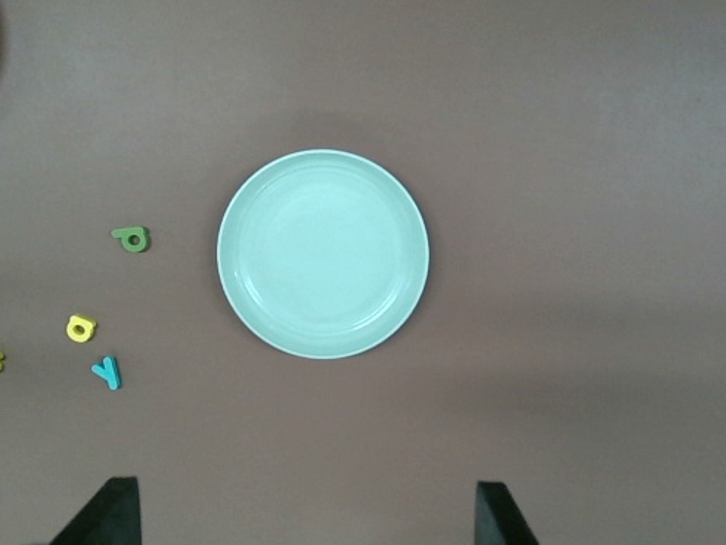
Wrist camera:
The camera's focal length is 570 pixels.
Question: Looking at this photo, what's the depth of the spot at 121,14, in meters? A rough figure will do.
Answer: 0.52 m

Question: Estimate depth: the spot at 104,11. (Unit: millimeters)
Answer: 522 mm

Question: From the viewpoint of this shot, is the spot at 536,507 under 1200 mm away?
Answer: yes

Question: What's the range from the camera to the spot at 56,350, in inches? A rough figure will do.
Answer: 23 in

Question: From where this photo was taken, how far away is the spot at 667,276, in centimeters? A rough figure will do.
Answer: 57 cm

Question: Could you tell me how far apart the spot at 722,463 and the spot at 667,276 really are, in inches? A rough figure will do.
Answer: 9 in

